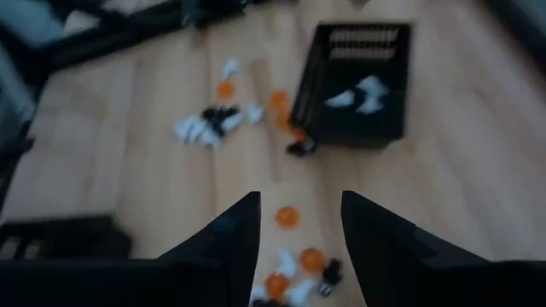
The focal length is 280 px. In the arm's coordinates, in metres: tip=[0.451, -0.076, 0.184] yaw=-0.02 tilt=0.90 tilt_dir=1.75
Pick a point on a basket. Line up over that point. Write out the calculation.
Basket: pixel (359, 50)
Where the gripper would land: (333, 264)
Gap right in the picture ≈ 0.058 m
Gap up in the picture ≈ 0.247 m
Picture right, in the arm's axes = (cos(yaw), sin(yaw)) = (cos(-0.02), sin(-0.02)) = (1.000, -0.020)
Picture up, in the arm's axes = (-sin(yaw), cos(yaw)) = (0.020, 1.000)
Move = gap right × picture right + gap up × picture up = 0.058 × (1.000, -0.020) + 0.247 × (0.020, 1.000) = (0.063, 0.246) m
New position = tip + move = (0.451, -0.076) + (0.063, 0.246) = (0.514, 0.170) m
Length of the move = √(0.063² + 0.246²) = 0.254 m
Lined up before the move (within 0.02 m)? 0.254 ≥ 0.02, so no
